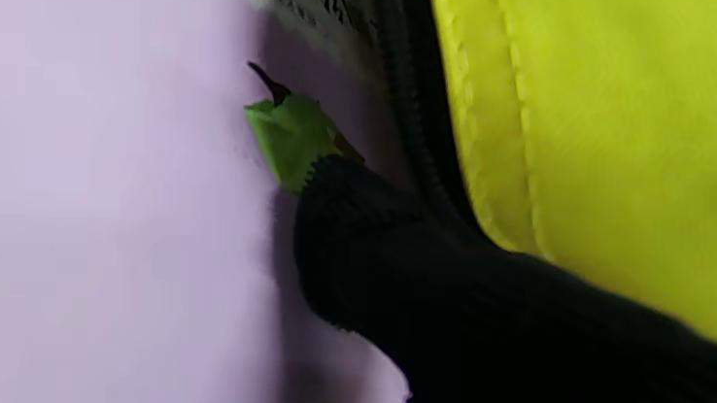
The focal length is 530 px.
Need depth of the spot at pixel (206, 191) from the camera. (in cm) Leave out the unit. Answer: 10.0
Tell me how far into the scene the spot at pixel (102, 131) sits, measured from the camera. (in cm) Leave out the unit. Answer: 8.7
Next, the distance between the spot at pixel (184, 386) and the spot at pixel (102, 131). (in cm) Leave out the unit. Answer: 4.5
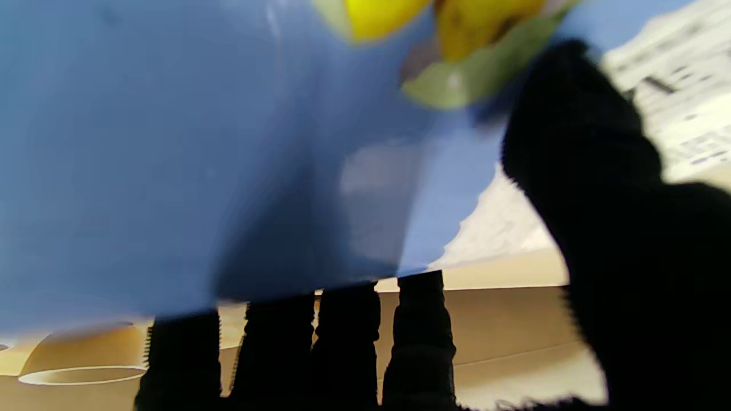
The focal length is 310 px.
Need depth of the spot at pixel (489, 349) from the camera. (in cm) Leave out the unit. Answer: 40.4
Tell me how far into the scene the spot at pixel (519, 364) sits, measured from the camera. (in cm) Leave out the unit. Answer: 40.1
Next, the distance between the spot at pixel (489, 349) and the spot at pixel (511, 293). (in cm) Leave out the unit. Answer: 9.1
